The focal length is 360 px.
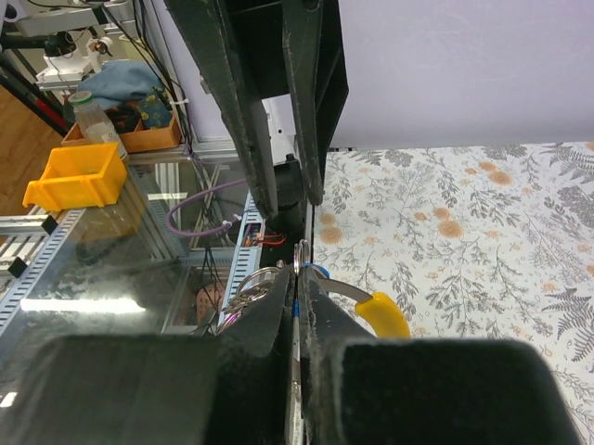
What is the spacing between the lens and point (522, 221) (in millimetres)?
615

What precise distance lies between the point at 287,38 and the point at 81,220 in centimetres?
72.5

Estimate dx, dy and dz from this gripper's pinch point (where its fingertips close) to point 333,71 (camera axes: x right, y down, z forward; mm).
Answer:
(18, -98, 36)

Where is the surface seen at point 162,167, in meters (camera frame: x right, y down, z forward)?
(-0.311, -0.135, 0.821)

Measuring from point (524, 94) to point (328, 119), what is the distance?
771mm

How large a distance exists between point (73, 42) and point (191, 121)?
70.4 centimetres

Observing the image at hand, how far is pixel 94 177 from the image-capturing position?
0.678 metres

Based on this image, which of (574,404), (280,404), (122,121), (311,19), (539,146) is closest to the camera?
(280,404)

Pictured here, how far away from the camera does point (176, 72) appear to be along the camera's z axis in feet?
2.488

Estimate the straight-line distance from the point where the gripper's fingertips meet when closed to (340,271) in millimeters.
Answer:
435

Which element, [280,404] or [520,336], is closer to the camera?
[280,404]

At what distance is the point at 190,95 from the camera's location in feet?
2.613

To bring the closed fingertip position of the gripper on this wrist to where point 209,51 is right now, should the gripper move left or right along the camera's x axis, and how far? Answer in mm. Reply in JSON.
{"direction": "left", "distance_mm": 35}

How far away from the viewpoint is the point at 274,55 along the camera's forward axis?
0.180 meters

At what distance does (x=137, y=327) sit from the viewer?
1.760 feet

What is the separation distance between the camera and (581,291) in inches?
20.17

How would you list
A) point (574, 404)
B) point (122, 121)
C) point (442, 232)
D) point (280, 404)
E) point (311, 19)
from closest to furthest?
point (280, 404) < point (311, 19) < point (574, 404) < point (442, 232) < point (122, 121)

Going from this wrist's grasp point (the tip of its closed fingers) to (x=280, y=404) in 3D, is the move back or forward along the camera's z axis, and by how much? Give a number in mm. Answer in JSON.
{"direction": "back", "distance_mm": 90}

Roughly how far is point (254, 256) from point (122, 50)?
3.219 ft

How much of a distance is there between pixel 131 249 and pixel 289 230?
0.288 metres

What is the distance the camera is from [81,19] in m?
0.664

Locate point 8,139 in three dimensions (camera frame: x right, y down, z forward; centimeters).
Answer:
(-156.5, -46.9, 192.8)

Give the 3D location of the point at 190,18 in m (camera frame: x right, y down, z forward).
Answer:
(-0.042, -0.080, 0.138)

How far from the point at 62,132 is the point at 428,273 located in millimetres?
1623

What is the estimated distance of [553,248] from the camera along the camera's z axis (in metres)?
0.569

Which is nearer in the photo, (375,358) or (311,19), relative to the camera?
(375,358)

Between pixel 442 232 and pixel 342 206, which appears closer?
pixel 442 232
